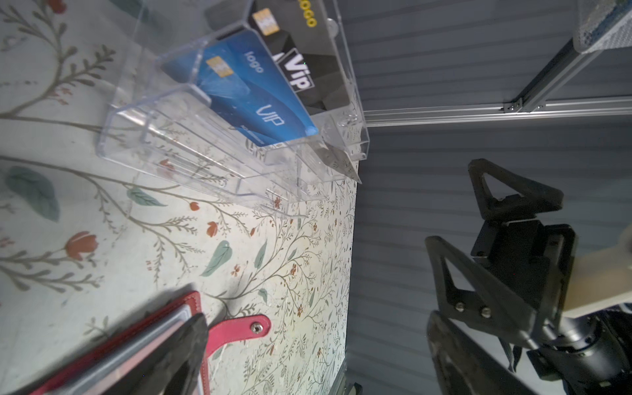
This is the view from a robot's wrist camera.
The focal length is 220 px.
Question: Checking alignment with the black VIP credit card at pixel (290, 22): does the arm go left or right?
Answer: left

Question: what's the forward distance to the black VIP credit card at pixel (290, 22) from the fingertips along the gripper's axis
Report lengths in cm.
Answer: ~7.1 centimeters

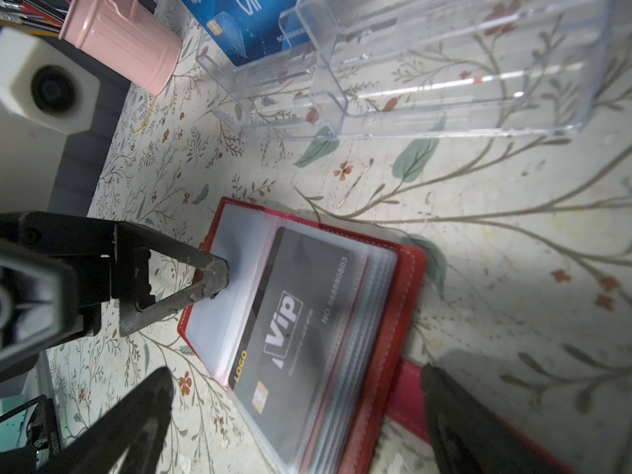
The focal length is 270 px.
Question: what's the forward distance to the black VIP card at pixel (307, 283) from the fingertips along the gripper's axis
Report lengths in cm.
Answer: ~3.7 centimeters

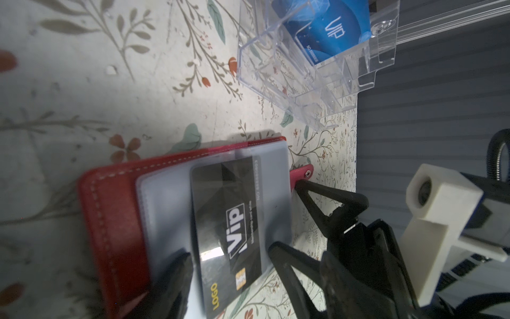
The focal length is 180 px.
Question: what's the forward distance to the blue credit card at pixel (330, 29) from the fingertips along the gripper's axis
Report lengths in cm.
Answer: ~11.2 centimeters

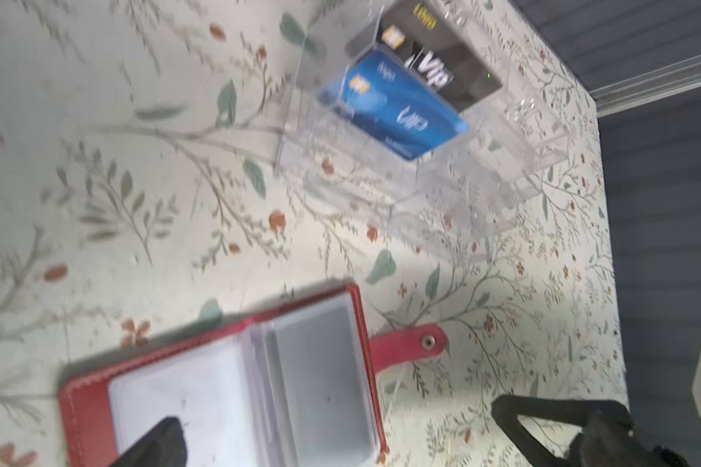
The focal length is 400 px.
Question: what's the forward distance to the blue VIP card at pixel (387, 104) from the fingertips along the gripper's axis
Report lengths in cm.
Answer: ~17.9 centimeters

